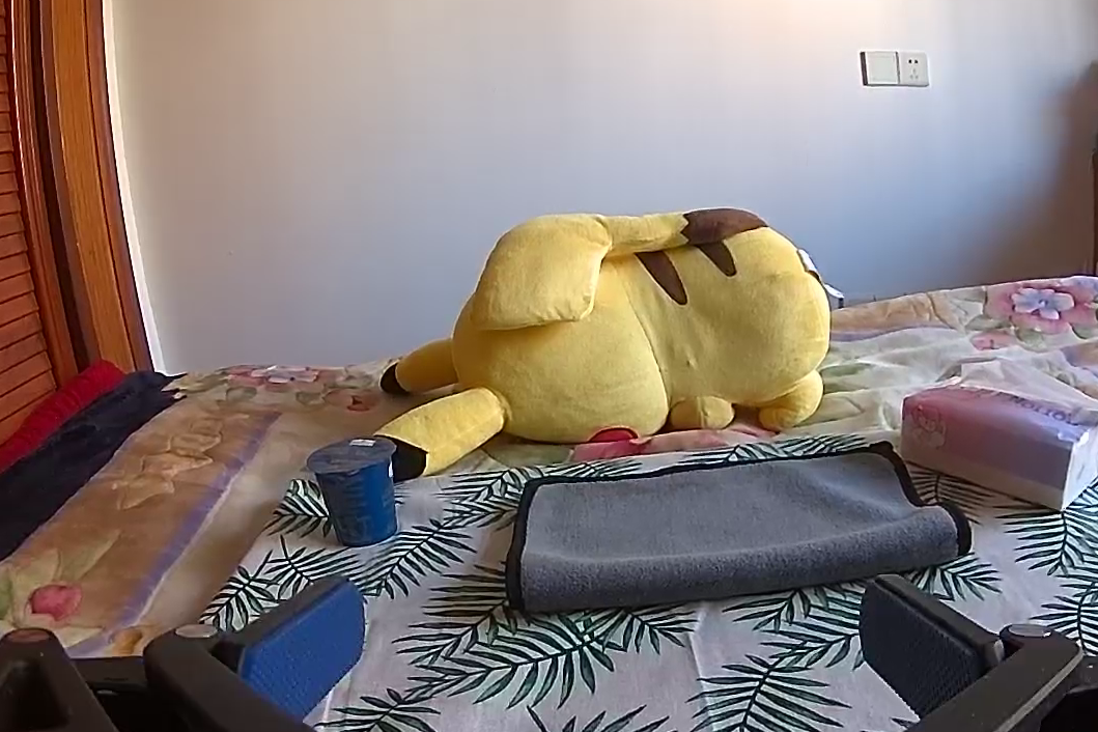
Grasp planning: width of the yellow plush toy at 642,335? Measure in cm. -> Approximately 21.3 cm.
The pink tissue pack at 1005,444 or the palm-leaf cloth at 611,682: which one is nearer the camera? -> The palm-leaf cloth.
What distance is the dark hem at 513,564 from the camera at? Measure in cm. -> Approximately 45.1 cm.
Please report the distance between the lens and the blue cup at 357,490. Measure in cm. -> Approximately 51.5 cm.
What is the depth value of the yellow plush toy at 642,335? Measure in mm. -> Approximately 722 mm.
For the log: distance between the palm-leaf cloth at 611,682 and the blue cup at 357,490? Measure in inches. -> Approximately 9.5 in.
